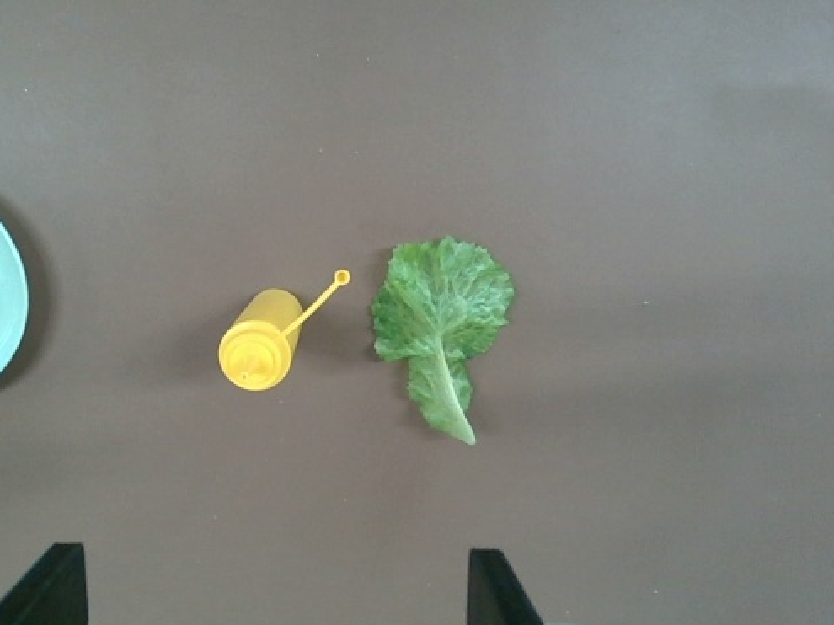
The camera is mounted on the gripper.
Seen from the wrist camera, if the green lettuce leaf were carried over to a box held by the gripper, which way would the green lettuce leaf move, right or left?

Left

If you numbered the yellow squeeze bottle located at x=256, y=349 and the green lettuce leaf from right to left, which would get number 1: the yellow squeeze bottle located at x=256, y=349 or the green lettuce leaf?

The green lettuce leaf

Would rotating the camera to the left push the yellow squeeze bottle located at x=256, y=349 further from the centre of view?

No

